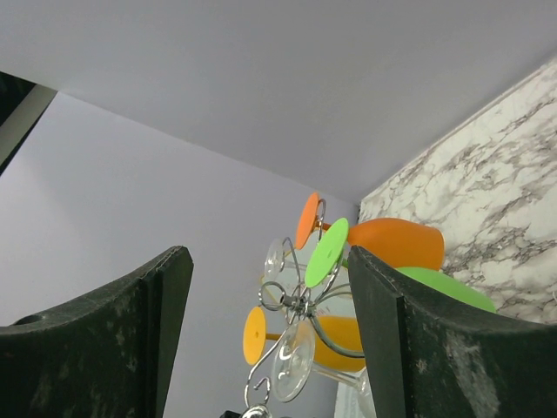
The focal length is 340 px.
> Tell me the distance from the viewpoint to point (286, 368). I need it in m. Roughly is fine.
About 0.32m.
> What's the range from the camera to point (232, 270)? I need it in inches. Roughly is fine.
Somewhere near 36in.
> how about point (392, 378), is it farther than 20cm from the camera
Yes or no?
no
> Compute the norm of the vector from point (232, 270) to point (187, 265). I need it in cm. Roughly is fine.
Just about 78cm.
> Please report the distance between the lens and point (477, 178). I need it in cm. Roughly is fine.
About 65cm from the camera.
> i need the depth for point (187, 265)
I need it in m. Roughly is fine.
Estimated at 0.14m.
